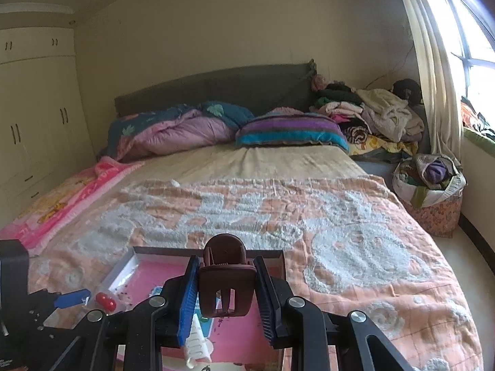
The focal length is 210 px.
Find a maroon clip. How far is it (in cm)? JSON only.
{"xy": [225, 272], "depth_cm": 9.8}
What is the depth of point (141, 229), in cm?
50.4
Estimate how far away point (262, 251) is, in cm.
34.3
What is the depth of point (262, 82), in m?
1.66
